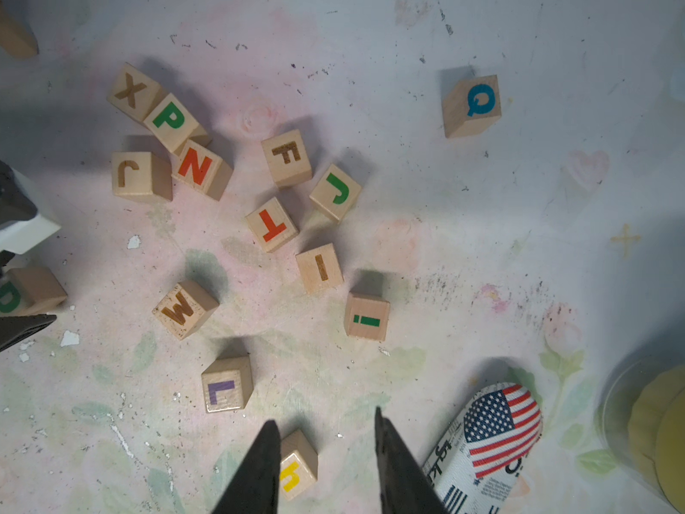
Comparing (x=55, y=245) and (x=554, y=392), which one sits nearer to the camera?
(x=55, y=245)

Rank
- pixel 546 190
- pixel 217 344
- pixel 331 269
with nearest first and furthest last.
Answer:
1. pixel 331 269
2. pixel 217 344
3. pixel 546 190

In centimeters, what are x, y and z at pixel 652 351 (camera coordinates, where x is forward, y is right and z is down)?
(27.4, 27.2, 7.8)

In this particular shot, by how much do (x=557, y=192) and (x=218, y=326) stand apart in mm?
310

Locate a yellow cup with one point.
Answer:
(671,427)

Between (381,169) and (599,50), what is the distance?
20.8 cm

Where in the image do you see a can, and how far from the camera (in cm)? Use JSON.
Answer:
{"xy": [488, 427], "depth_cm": 22.6}

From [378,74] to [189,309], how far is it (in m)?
0.235

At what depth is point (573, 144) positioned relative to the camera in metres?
0.267

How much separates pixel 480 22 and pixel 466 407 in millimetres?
301

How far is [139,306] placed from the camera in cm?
23.2

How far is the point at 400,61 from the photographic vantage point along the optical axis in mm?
252

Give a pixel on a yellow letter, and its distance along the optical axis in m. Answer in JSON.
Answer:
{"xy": [295, 465], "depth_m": 0.215}

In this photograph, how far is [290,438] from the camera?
23.7 centimetres

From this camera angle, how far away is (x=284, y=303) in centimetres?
24.3

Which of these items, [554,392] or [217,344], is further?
[554,392]

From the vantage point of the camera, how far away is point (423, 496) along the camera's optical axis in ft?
0.207

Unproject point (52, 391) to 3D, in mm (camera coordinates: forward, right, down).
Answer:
(225, -250, 107)

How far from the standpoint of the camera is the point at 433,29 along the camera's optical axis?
10.03 inches

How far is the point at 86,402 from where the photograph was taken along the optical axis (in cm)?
22.8
